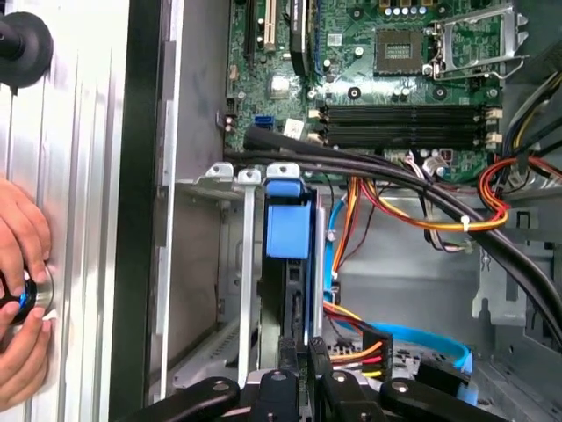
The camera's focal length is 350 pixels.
For my depth test, please say which of point x=186, y=198 and point x=361, y=134 is the farther object. That would be point x=361, y=134.
How far from the camera would you say point x=291, y=304 is? Depth: 183 millimeters.
I'd like the distance from the camera to point x=407, y=352. 306 millimeters or so.
Where along the depth axis is point x=513, y=119, counting from the camera? It's 295 millimeters away.
I'd like the distance from the camera to point x=387, y=40. Around 312 millimeters.
Give the 3D distance separating point x=146, y=43 and point x=407, y=352. 305 millimeters
